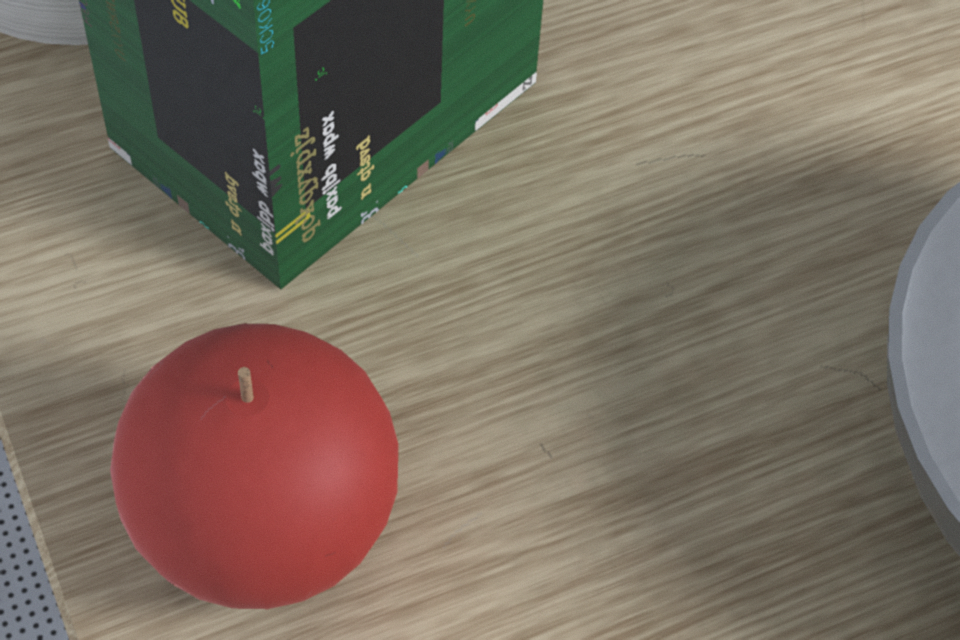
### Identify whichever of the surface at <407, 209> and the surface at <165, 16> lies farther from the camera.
The surface at <407, 209>.

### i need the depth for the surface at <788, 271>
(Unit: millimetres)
~476 millimeters.

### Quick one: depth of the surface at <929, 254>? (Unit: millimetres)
~427 millimeters.

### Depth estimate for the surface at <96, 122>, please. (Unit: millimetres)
~495 millimeters.

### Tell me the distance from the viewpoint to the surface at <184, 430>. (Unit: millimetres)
~378 millimeters.

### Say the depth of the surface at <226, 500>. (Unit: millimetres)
~374 millimeters.

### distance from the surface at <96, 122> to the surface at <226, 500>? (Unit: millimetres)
~161 millimeters.

